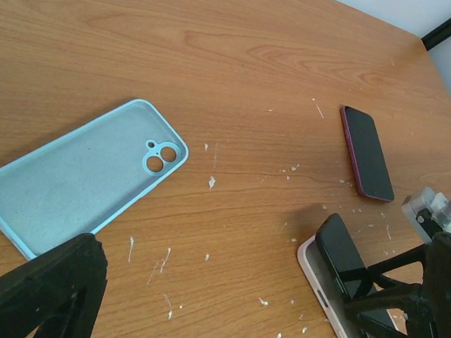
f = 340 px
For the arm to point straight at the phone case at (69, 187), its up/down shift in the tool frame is 3.1 in down.
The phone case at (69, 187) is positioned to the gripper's left.
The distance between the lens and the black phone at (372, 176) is 18.8 in.
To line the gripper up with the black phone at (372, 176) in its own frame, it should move 6.0 in right and 7.4 in down.
